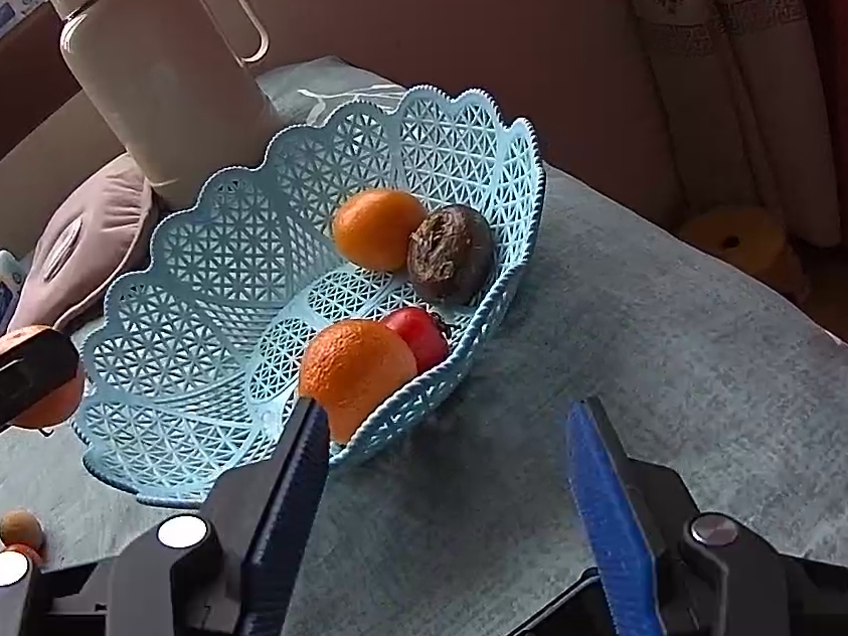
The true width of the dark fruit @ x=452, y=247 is 3.5 centimetres.
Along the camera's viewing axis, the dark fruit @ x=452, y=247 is 23.6 centimetres out.
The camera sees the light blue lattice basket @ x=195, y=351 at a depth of 28.4 centimetres.
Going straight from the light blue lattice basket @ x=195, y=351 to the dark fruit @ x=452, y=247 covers 14.3 centimetres.
